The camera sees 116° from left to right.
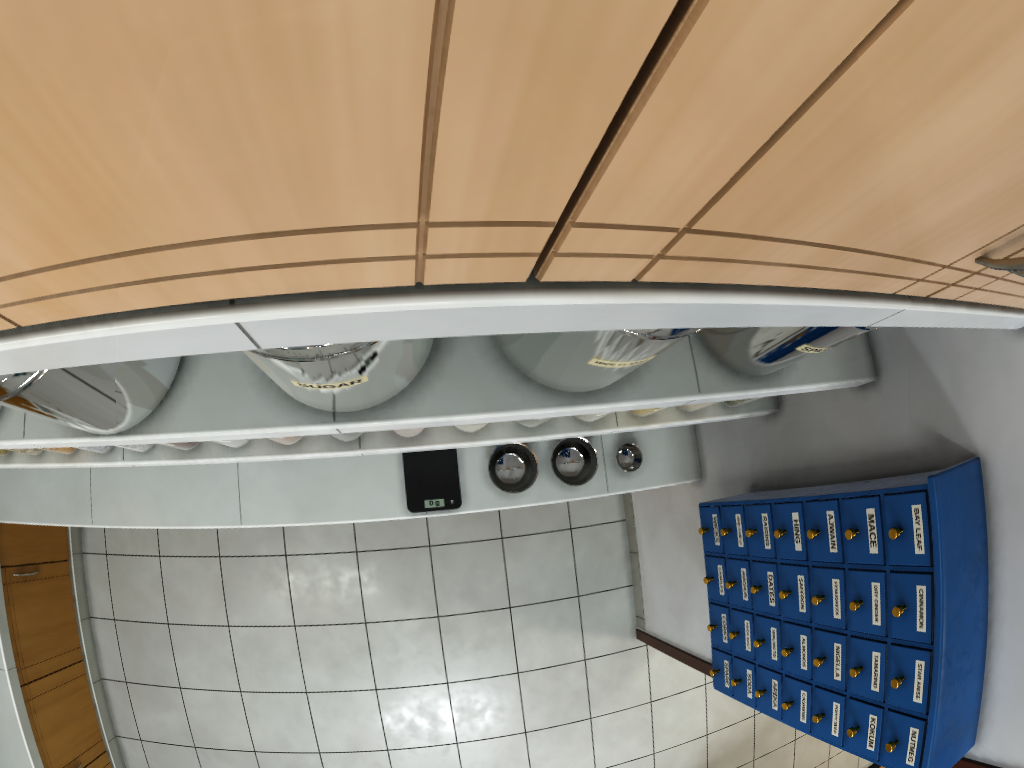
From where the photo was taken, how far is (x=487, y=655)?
2110 mm

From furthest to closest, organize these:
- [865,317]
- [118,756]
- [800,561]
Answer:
[118,756], [800,561], [865,317]

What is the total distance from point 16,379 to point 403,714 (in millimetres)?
2232

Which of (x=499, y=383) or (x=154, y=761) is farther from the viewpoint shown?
(x=154, y=761)

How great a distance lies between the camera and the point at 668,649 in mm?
1929

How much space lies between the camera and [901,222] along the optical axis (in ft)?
0.81

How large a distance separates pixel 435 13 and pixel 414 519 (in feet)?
7.37

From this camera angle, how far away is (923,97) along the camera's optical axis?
136 millimetres

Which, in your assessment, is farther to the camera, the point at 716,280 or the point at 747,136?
the point at 716,280

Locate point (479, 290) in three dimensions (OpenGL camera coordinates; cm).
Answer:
(-2.0, 5.8, -30.9)

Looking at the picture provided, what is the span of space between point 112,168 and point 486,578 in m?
2.28

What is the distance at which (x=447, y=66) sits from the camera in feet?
0.44

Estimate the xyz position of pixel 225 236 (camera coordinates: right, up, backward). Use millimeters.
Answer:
(-135, 69, -204)

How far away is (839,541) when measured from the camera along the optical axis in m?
0.86

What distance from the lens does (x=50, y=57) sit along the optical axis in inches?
3.18

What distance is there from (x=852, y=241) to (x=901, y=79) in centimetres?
16.6

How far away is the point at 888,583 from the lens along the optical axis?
71.9 cm

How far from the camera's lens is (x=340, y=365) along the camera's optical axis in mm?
484

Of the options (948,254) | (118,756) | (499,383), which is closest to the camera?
(948,254)

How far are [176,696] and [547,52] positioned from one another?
9.234ft

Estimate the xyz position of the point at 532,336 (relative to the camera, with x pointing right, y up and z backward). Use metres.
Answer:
(0.026, 0.061, -0.650)

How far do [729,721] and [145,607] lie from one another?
10.290 ft

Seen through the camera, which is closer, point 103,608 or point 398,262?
point 398,262
